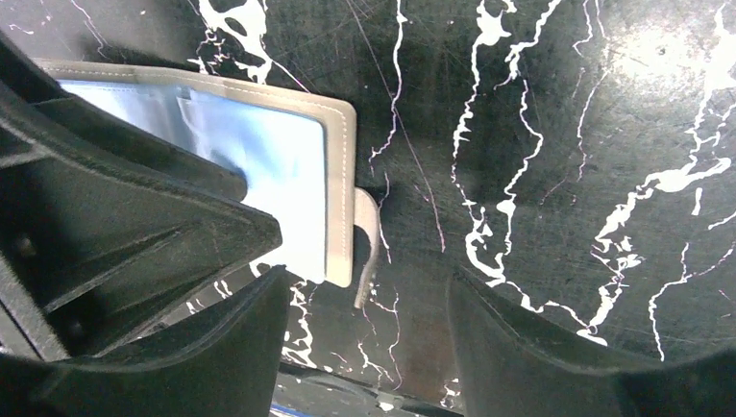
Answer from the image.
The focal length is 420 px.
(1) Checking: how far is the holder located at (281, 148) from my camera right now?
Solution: 18.4 cm.
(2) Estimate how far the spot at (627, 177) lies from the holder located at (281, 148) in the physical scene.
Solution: 13.6 cm.
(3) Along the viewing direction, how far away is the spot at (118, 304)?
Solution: 13.5 cm.
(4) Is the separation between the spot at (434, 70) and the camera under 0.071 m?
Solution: No.
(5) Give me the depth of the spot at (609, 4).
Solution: 11.8 cm.
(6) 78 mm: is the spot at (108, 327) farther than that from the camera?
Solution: Yes.
